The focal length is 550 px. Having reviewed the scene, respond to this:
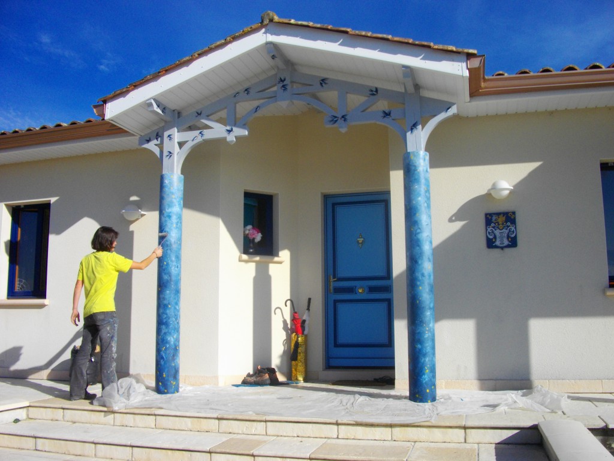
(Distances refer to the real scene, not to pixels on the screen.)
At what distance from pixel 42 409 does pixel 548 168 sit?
5.91m

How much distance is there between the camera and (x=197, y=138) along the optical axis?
20.2 ft

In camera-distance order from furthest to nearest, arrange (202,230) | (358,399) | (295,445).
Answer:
(202,230) > (358,399) > (295,445)

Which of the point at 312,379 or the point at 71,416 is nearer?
the point at 71,416

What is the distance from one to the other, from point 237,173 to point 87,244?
8.02 feet

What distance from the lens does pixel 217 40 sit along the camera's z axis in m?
5.73

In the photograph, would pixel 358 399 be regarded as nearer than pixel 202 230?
Yes

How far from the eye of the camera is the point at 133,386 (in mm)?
5730

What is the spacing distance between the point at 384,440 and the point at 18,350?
19.5 feet

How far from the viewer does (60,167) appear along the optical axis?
26.7 feet

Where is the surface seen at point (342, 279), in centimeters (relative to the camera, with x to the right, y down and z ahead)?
(48, 67, 755)

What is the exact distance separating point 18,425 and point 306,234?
4.09 meters

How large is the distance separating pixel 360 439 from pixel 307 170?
13.9 feet

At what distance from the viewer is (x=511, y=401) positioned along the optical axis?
16.4 feet

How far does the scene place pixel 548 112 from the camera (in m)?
6.16

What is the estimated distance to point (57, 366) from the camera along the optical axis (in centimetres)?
771

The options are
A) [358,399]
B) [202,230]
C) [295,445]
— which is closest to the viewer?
[295,445]

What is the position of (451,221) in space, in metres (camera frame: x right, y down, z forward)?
(1.62, -0.10, 6.23)

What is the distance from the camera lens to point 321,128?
310 inches

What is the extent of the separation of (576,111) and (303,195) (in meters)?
3.56

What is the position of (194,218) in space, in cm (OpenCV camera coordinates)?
(-144, -15, 711)

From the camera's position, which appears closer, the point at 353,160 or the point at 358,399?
the point at 358,399

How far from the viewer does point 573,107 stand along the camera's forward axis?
19.9ft
